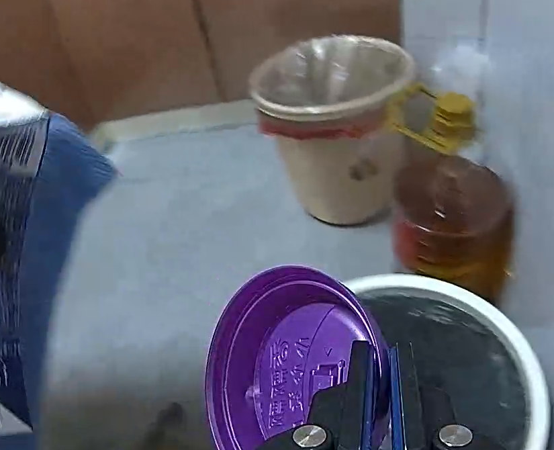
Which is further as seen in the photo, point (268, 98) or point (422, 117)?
point (268, 98)

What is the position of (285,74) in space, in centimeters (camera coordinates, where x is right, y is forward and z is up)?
(0.6, 72.9, 27.4)

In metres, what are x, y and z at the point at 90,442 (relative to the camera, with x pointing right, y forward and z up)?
(-0.363, 0.625, -0.373)

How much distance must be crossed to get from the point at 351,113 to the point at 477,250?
0.260 meters

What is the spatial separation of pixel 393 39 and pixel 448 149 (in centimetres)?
56.1

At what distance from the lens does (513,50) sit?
0.427 m

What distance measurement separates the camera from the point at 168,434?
0.602 meters

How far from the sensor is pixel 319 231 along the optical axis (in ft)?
2.629

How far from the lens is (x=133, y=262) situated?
2.901 feet

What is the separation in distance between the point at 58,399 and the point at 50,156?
23.99 inches

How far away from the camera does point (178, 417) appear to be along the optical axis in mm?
620

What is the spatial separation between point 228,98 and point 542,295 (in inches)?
36.13

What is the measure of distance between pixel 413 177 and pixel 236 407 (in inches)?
16.16

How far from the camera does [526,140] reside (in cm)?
39.6

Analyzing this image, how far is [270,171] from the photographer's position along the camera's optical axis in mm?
967

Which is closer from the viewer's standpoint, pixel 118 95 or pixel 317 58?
pixel 317 58

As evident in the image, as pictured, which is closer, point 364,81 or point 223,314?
point 223,314

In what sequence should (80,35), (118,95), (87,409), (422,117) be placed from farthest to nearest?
(118,95) → (80,35) → (87,409) → (422,117)

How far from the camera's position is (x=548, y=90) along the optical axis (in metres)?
0.313

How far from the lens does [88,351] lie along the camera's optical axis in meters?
0.757

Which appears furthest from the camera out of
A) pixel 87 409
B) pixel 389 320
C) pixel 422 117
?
pixel 87 409

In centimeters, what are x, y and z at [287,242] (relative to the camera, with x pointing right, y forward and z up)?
(1.9, 80.5, -3.3)

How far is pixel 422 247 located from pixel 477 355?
175 mm
